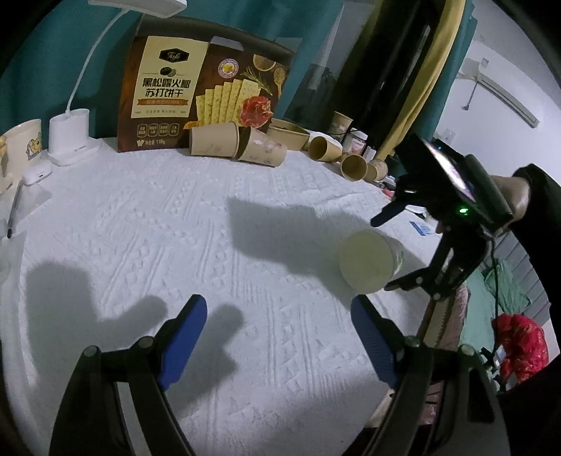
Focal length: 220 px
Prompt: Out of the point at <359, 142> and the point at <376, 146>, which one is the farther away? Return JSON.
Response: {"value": "point at <376, 146>"}

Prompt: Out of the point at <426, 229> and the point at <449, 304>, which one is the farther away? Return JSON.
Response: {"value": "point at <449, 304>"}

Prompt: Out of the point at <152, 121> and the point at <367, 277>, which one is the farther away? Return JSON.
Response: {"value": "point at <152, 121>"}

